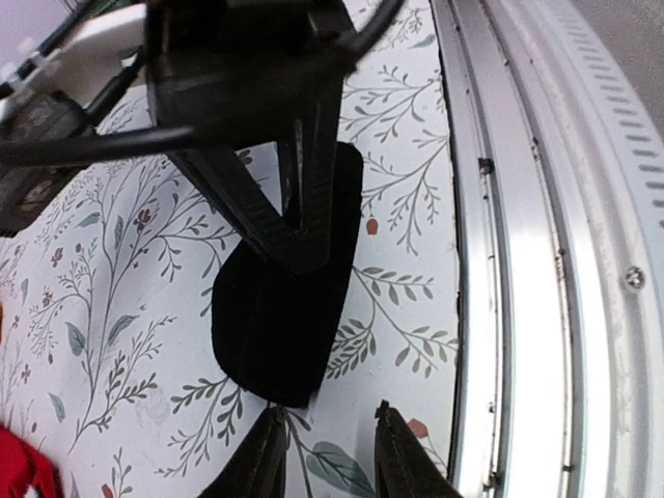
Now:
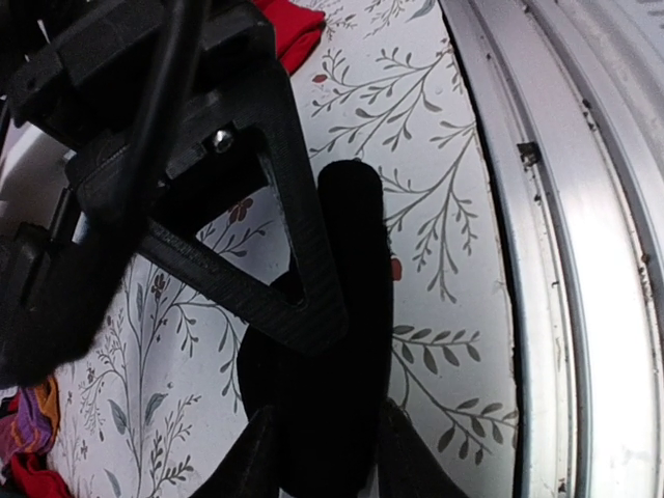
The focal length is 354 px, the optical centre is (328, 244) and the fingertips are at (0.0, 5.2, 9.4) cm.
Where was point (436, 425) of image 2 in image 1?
[395, 345]
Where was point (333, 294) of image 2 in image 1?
[324, 231]
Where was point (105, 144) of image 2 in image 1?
[201, 57]
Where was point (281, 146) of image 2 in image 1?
[323, 115]
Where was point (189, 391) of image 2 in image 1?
[164, 313]
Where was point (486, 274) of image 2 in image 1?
[442, 239]
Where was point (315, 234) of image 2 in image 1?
[325, 185]
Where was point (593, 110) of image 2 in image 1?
[540, 146]
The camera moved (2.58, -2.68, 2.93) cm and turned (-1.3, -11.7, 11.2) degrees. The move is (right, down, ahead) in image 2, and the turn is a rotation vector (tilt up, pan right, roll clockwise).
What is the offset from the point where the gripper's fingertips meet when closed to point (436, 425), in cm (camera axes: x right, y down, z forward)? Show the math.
Match in image 1: (395, 345)
Lens distortion: too large to triangulate
Depth ≈ 9.3 cm
Right of the camera ≈ 3.2 cm
Down from the camera ≈ 5.4 cm
From the fingertips = (right, down, depth) - fingertips = (3.2, 5.4, 9.3) - (0.0, 5.2, 9.4) = (3.2, 0.2, -0.1) cm
If I closed now, would that point be between the fingertips? maybe
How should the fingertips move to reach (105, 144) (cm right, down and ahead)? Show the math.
Match in image 1: (201, 57)
Lens distortion: too large to triangulate
Depth ≈ 7.9 cm
Right of the camera ≈ -5.9 cm
Down from the camera ≈ -2.6 cm
From the fingertips = (right, down, depth) - fingertips = (-5.9, -2.6, 7.9) - (0.0, 5.2, 9.4) = (-5.9, -7.8, -1.5) cm
If I closed now, would that point be between the fingertips? no
